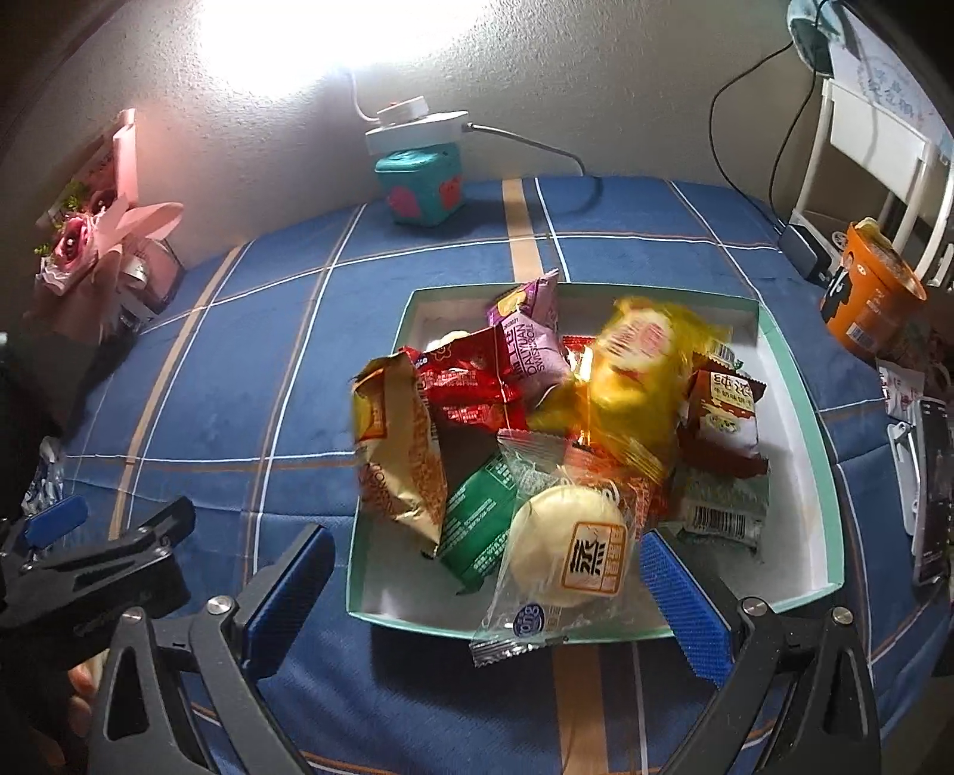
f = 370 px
Query: The green packet located at x=478, y=515 remains still. In the picture, must the purple packet located at x=538, y=364 travel down or up to get to it?
Result: down
Query: From the purple packet located at x=538, y=364 to the tan crinkled snack bag located at x=395, y=437: what is the 3D move in camera-relative left/right, up/down and forward/back? Answer in centimeters. A rough figure will do.
Result: 7 centimeters left / 4 centimeters down / 3 centimeters back
